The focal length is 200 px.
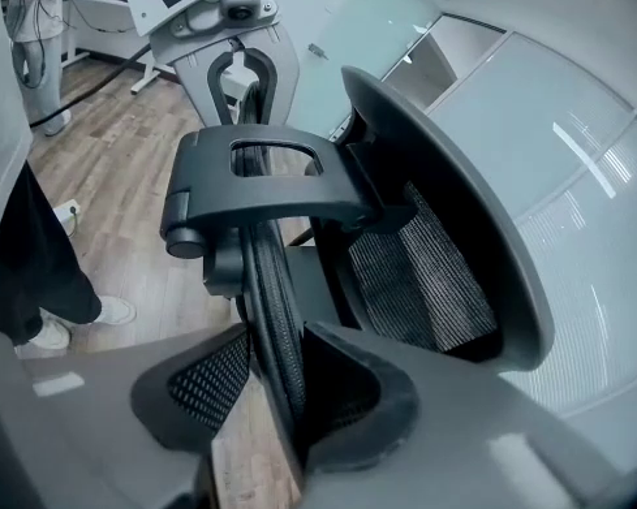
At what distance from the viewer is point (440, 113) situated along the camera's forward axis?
4.751ft

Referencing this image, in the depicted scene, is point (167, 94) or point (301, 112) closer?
point (167, 94)

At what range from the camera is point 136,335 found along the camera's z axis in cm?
69.8

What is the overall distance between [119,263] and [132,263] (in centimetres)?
7.3

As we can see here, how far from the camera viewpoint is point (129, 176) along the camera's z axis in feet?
2.955

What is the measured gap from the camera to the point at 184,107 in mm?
1459

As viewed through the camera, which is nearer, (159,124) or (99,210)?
(99,210)

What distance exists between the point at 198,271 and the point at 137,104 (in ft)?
5.917

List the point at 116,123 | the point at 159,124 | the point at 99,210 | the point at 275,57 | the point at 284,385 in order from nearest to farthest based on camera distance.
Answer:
the point at 284,385 → the point at 275,57 → the point at 99,210 → the point at 116,123 → the point at 159,124

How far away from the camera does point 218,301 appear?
107.5 cm

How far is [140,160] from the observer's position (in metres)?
0.982

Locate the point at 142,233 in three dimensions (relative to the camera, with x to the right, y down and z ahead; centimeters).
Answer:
(-103.0, -10.1, 88.2)

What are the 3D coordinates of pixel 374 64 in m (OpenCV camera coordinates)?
(0.817, -2.332, 1.834)

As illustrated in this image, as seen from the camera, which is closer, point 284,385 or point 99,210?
point 284,385

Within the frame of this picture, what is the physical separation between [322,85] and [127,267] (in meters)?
2.813

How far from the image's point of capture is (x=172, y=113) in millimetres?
1324

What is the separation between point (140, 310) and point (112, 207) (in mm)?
665

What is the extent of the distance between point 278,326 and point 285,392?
0.032m

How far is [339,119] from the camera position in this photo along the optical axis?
2538 millimetres

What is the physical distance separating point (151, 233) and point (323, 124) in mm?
2696

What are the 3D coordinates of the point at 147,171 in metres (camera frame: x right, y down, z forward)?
(-1.208, -0.583, 1.009)

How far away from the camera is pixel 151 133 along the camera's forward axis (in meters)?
1.105

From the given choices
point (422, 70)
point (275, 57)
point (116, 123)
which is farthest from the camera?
point (422, 70)
